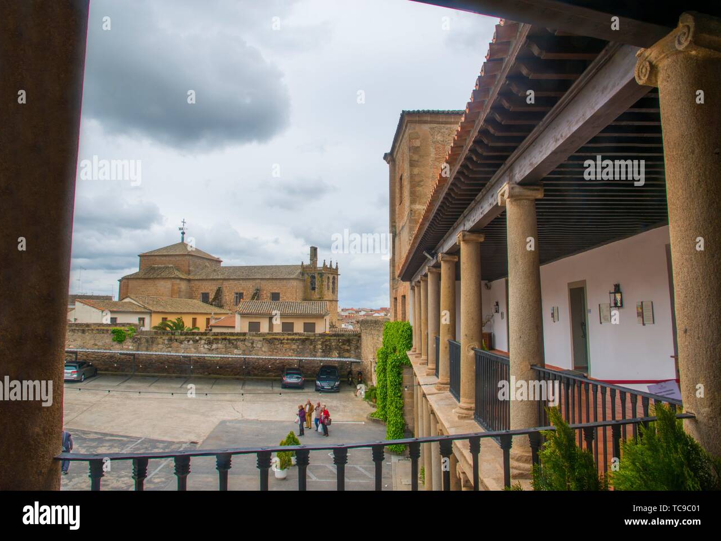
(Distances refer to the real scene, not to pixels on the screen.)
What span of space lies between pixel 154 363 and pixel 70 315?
78.9 ft

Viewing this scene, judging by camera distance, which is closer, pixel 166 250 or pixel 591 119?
pixel 591 119

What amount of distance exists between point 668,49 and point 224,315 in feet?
185

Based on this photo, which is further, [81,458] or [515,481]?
[515,481]

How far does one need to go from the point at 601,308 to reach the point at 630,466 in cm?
820

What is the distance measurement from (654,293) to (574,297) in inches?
125

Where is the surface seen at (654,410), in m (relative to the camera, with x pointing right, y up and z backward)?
(1.40, -0.67, -2.12)

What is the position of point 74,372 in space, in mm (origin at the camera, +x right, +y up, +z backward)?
(-17380, -6192, -27135)

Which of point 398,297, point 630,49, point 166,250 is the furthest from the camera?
point 166,250

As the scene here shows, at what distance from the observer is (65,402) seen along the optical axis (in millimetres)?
22911

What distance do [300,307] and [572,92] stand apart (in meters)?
39.8

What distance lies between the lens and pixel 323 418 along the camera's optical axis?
57.9ft

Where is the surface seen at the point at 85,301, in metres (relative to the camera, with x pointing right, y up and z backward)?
(-26.55, -2.95, -43.06)

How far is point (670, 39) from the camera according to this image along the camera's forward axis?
230cm

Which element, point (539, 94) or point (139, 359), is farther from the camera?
point (139, 359)

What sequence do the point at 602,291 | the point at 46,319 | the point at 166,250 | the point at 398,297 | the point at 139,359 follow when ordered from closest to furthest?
the point at 46,319 → the point at 602,291 → the point at 398,297 → the point at 139,359 → the point at 166,250

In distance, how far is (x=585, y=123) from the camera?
318 centimetres

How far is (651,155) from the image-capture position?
14.2ft

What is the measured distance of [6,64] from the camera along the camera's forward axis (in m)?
1.92

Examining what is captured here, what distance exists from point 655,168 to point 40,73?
5.17 meters

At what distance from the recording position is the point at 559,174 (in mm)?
4741

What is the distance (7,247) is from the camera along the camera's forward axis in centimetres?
182

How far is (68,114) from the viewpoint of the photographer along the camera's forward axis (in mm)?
2007
